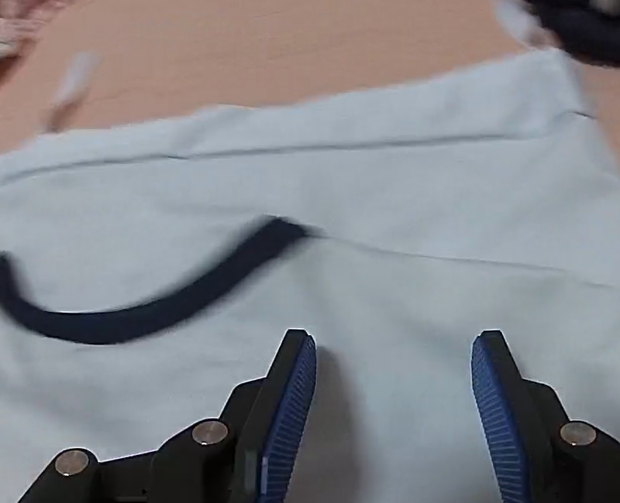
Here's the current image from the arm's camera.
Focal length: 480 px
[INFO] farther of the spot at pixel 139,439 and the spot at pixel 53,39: spot at pixel 53,39
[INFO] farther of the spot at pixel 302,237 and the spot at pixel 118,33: spot at pixel 118,33
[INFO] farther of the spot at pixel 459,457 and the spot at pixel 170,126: spot at pixel 170,126
